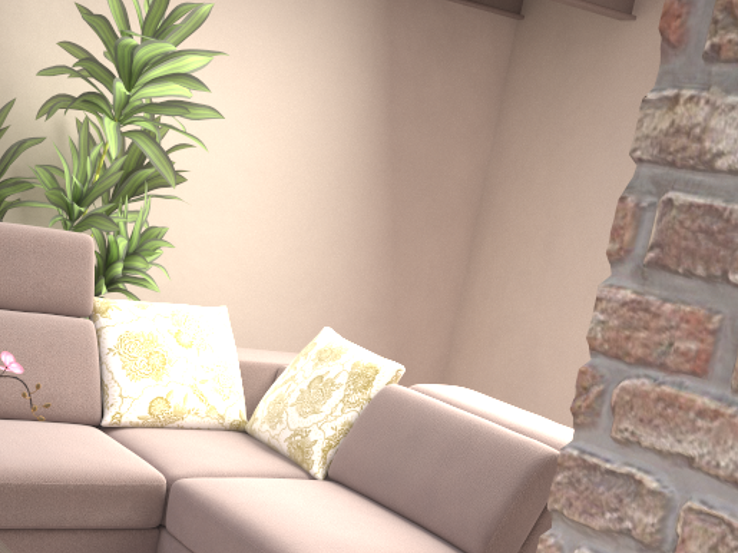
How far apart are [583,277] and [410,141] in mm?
986

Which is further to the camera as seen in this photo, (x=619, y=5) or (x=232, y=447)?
(x=619, y=5)

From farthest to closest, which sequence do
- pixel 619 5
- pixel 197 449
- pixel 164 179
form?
pixel 619 5
pixel 164 179
pixel 197 449

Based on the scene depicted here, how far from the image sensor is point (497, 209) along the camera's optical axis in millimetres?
6021

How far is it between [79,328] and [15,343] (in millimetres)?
229

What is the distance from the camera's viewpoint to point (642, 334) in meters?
1.09

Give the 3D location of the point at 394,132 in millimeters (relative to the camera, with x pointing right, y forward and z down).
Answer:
(106, 5820, -598)

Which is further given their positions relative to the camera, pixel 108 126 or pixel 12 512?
pixel 108 126

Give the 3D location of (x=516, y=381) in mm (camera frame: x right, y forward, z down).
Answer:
(648, 5765, 465)

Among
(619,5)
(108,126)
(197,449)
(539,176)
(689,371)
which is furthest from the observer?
(539,176)

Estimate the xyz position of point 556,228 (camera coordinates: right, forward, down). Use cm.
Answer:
(79, 568, -19)

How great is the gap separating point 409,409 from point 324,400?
13.5 inches

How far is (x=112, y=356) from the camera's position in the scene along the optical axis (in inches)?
162

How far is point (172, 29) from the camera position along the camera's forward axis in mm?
4353

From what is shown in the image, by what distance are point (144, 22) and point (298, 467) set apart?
5.14 ft

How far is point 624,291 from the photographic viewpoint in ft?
3.66

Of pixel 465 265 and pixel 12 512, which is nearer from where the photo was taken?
pixel 12 512

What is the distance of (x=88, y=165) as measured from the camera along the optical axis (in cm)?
426

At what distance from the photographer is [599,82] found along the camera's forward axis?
5.59 metres

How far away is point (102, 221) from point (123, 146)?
2.23ft

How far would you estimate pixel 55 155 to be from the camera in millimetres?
5008

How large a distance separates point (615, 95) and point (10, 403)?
2838 millimetres

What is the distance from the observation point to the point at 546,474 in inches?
131
